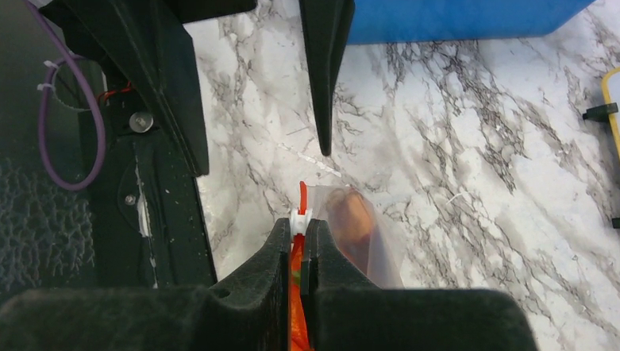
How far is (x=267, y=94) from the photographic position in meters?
0.47

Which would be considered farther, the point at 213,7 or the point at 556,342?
the point at 556,342

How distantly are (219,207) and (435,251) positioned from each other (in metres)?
0.26

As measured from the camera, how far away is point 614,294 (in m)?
0.39

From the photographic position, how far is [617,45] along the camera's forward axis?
0.50m

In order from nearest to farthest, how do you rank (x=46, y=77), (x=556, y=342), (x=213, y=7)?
1. (x=213, y=7)
2. (x=556, y=342)
3. (x=46, y=77)

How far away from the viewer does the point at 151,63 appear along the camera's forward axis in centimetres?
12.8

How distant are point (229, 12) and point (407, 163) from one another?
320 millimetres

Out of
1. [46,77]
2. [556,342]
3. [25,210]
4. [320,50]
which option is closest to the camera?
[320,50]

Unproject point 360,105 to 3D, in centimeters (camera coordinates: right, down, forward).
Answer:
(6.7, -9.4, 46.2)

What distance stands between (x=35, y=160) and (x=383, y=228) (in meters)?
0.44

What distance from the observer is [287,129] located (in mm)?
450

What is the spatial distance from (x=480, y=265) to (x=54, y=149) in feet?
1.77

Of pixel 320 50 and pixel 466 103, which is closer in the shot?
pixel 320 50

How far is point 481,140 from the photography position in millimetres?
448

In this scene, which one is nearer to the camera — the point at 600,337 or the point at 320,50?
the point at 320,50

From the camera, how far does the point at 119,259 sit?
1.294 ft

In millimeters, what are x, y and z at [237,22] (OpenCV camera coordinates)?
(-104, -220, 501)

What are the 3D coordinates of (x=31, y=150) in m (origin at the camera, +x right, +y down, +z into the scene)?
(-0.347, -0.031, 0.434)

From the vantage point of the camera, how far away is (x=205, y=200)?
1.376 ft

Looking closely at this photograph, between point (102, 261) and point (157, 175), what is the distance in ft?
0.38

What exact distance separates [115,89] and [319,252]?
0.46m

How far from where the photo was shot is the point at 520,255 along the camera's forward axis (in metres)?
0.40
